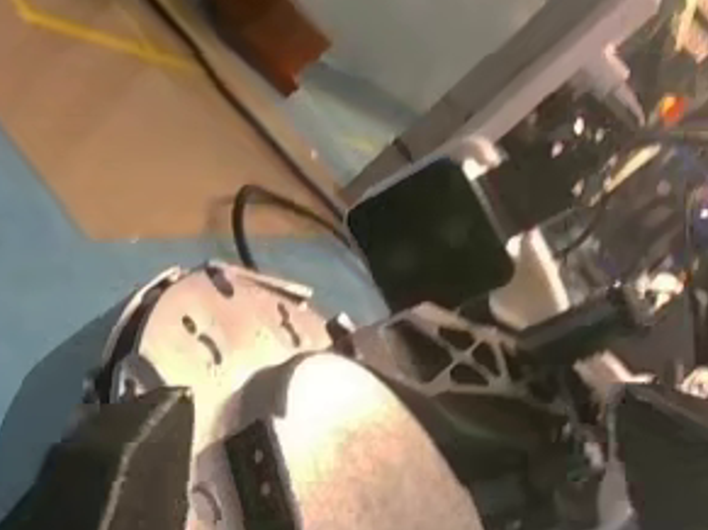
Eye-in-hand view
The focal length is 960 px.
What's the z-distance of the point at column 71, row 139 from the camera? Use a full sentence.

From the viewpoint of this photo, the point at column 71, row 139 is 44.9 cm away.

What's the z-distance of the point at column 37, row 290 from the camera? Use a full sentence.

From the viewpoint of this photo, the point at column 37, row 290 is 33.1 cm away.

What's the z-distance of the point at column 458, row 378 from the camera? Use a full sentence.

From the viewpoint of this photo, the point at column 458, row 378 is 21.2 cm away.

What's the z-distance of the point at column 504, row 91 from the camera? Use a full sentence.

From the viewpoint of this photo, the point at column 504, row 91 is 79.5 cm away.

What's the z-distance of the point at column 37, row 244 from the camera? Use a full sentence.

From the viewpoint of this photo, the point at column 37, row 244 is 35.6 cm away.

What's the z-distance of the point at column 35, row 54 from the camera? Use a full sentence.

From the viewpoint of this photo, the point at column 35, row 54 is 48.9 cm away.

Let me know whether the point at column 215, row 212 is farther from the camera than 30 cm.

Yes.

